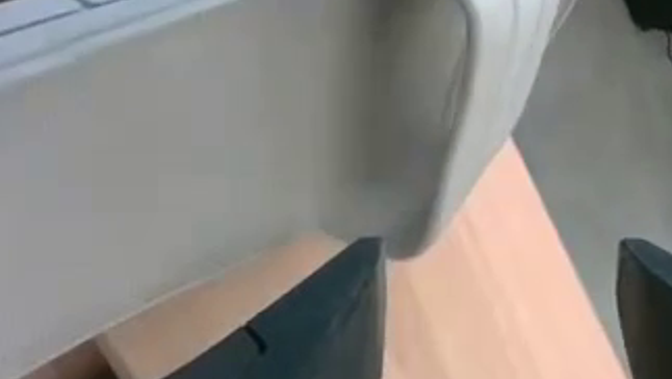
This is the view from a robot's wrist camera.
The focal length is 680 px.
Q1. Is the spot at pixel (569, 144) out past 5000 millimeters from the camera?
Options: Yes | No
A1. No

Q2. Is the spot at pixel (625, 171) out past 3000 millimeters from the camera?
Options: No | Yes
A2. No

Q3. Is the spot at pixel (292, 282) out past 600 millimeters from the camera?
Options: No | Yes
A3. No

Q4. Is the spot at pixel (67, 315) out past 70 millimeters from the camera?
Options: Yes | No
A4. Yes

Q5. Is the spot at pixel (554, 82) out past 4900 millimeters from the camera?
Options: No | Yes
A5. No

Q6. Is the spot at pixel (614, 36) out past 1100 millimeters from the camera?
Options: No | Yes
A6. Yes

